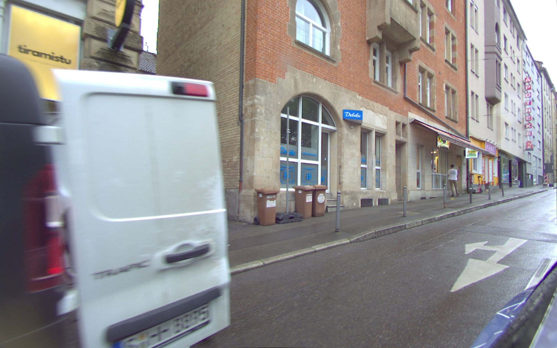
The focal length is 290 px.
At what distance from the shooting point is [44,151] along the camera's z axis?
3.70 feet

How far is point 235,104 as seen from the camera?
8.44m

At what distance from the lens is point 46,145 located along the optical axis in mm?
1159

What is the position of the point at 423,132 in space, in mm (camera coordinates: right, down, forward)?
(7655, -1882, 14856)

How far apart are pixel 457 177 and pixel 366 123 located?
9333mm

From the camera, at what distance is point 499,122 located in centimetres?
2585

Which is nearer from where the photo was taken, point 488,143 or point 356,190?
point 356,190

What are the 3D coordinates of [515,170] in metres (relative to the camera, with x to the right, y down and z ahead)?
(27.26, -0.06, 32.55)

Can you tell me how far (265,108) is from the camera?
7917 millimetres

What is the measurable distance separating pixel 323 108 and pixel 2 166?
32.6 ft

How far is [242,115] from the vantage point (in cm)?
806

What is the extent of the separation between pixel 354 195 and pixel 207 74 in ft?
31.6

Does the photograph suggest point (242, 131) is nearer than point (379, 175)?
Yes

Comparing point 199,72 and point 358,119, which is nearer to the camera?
point 199,72

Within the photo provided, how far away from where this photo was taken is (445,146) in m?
16.9

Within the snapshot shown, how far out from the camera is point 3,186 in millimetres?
1040

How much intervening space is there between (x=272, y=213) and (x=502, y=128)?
27965 mm

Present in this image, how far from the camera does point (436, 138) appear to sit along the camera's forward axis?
1600cm

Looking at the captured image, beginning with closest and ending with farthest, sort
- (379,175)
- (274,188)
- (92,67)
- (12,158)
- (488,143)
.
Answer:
(12,158), (92,67), (274,188), (379,175), (488,143)

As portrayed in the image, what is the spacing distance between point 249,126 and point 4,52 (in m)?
6.86

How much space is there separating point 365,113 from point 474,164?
15648 mm

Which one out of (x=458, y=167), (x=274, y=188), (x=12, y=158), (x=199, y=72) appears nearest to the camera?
(x=12, y=158)

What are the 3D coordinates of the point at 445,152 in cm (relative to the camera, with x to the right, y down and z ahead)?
(1079, -108, 1825)
